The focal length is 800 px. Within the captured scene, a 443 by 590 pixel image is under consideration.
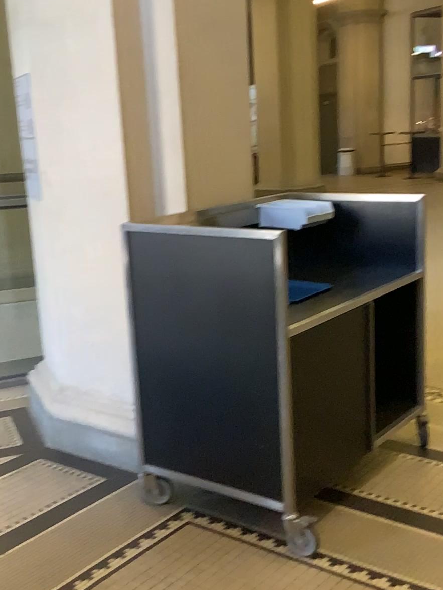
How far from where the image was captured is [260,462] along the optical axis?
9.68ft

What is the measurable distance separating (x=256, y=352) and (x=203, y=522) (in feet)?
2.58

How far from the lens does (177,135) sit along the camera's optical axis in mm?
3558

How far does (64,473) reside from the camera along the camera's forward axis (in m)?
3.73

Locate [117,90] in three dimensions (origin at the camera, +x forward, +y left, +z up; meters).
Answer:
(3.49, 0.45, 0.89)

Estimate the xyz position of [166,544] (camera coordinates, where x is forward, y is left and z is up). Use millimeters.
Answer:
(3035, 207, -942)

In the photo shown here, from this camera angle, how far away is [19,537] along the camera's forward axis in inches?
124

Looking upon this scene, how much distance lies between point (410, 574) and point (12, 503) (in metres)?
1.69

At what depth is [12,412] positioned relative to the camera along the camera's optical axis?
456 cm

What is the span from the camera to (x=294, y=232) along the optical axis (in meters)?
3.80

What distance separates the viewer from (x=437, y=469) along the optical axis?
3525 mm

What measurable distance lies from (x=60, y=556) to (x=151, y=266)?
1.12 m

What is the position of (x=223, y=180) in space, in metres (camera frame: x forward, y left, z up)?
(3.82, -0.01, 0.55)

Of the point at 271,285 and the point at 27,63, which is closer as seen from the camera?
the point at 271,285

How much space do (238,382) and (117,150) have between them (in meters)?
1.24

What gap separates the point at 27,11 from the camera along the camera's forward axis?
3.69 meters

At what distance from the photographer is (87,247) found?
3758 mm

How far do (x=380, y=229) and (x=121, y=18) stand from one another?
1.51 m

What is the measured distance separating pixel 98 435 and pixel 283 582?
138 centimetres
